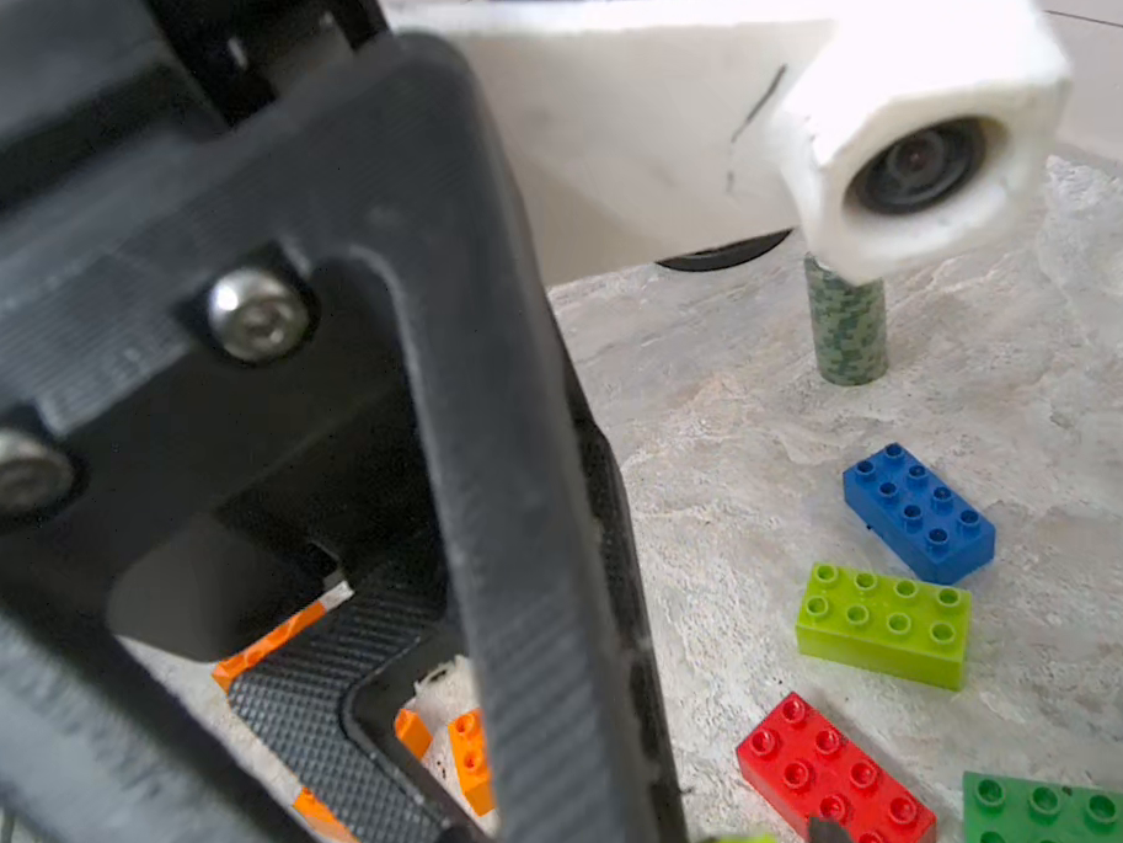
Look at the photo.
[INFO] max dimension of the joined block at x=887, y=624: 7 centimetres
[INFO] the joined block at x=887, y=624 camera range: 33 centimetres
